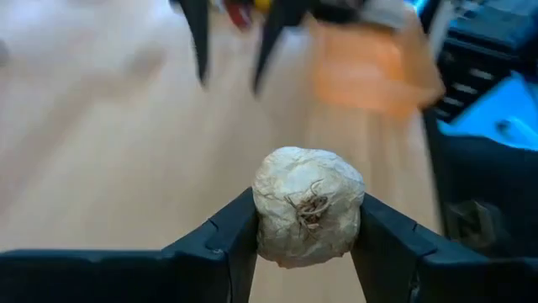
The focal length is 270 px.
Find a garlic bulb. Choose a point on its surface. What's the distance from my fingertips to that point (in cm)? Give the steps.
Where the fingertips would meet: pixel (296, 201), depth ≈ 11.0 cm
Garlic bulb: pixel (308, 185), depth ≈ 8.6 cm
Ahead = object depth - fingertip depth = 8.6 - 11.0 = -2.4 cm
Right of the fingertips ≈ 0.2 cm
Down from the fingertips ≈ -0.9 cm
Distance = sqrt(ahead^2 + right^2 + down^2) = sqrt((-2.4)^2 + 0.2^2 + (-0.9)^2) = 2.6 cm
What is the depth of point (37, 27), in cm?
38.3
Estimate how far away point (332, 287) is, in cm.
28.4
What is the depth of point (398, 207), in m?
0.35
